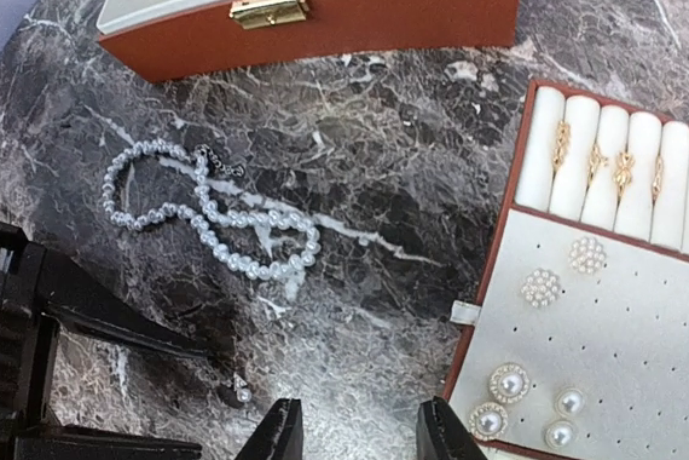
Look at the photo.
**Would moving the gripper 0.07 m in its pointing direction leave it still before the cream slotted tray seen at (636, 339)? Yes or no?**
no

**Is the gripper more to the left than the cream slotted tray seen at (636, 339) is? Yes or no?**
yes

